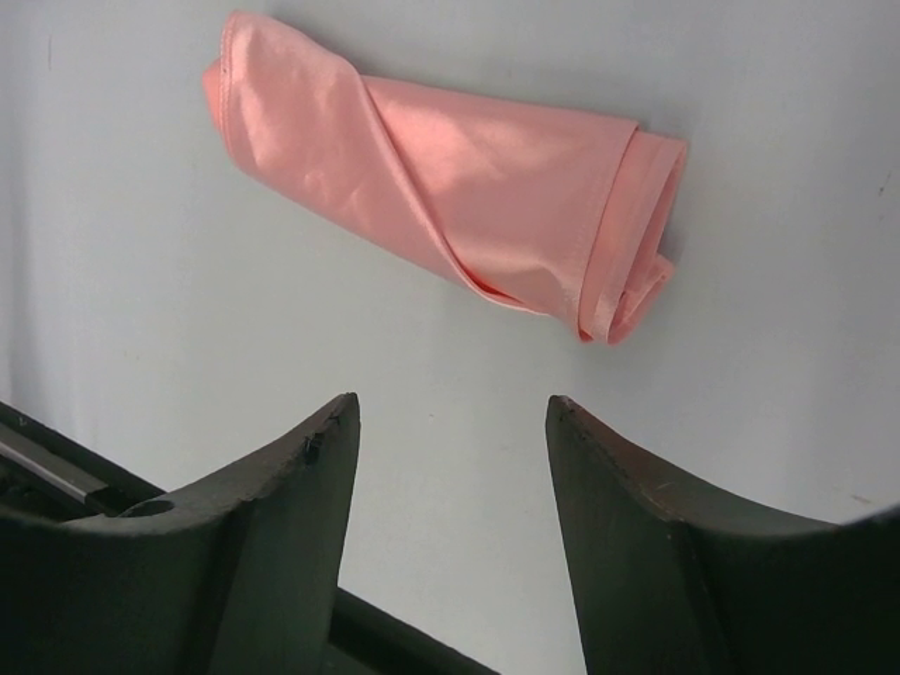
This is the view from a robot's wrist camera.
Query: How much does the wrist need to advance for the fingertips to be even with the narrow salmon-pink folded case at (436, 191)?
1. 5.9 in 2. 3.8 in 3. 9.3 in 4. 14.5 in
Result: 1
